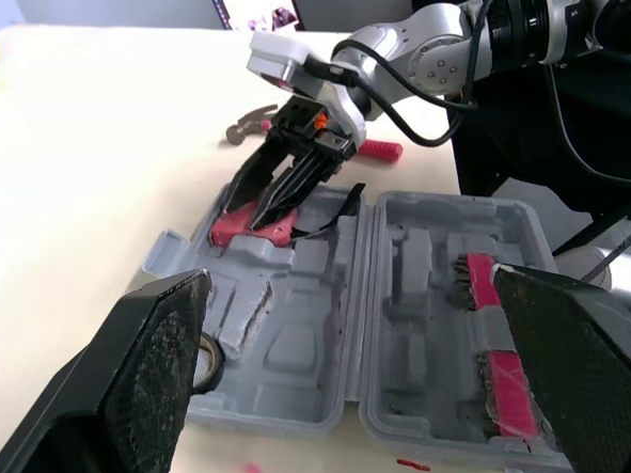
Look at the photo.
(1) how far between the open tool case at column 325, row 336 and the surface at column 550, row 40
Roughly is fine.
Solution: 24 cm
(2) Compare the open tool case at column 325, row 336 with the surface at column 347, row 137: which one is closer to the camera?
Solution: The open tool case at column 325, row 336
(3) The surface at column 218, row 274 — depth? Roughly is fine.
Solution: 28 cm
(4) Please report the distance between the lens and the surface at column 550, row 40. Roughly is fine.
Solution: 28 cm
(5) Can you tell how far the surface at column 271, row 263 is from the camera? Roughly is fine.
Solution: 28 cm
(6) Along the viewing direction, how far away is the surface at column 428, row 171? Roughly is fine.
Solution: 38 cm
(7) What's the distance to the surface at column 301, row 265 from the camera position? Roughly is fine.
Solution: 29 cm
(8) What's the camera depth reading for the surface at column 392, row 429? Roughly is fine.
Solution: 19 cm
